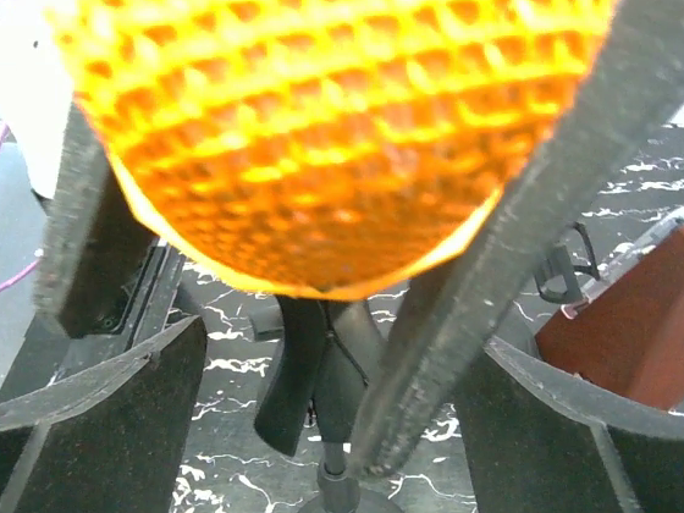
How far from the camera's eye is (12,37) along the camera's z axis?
31.1 centimetres

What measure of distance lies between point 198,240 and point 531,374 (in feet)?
0.242

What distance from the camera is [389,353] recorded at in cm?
7.2

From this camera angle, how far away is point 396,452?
0.210 ft

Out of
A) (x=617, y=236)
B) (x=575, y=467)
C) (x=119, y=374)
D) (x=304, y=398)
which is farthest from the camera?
(x=617, y=236)

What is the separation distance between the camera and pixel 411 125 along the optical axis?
0.043m

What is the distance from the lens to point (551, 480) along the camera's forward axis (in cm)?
7.9

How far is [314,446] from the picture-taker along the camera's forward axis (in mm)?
427

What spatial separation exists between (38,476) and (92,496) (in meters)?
0.018

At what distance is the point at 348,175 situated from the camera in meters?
0.045

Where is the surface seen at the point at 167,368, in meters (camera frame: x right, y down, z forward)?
(-0.042, 0.027, 0.113)

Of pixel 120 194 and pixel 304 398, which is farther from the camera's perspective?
pixel 304 398

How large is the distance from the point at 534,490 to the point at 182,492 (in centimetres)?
40.2

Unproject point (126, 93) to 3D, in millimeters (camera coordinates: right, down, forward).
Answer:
(-19, -15, 43)

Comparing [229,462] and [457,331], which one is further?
[229,462]

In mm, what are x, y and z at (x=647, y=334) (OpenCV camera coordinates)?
(218, 55, 343)

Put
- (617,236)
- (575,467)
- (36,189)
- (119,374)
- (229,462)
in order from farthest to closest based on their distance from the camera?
1. (617,236)
2. (36,189)
3. (229,462)
4. (119,374)
5. (575,467)

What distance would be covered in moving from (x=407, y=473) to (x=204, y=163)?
1.368 feet

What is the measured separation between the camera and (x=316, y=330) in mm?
130

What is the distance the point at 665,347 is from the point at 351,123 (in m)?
0.386

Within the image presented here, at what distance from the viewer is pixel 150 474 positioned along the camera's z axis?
10.2 cm

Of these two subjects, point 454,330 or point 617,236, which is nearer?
point 454,330
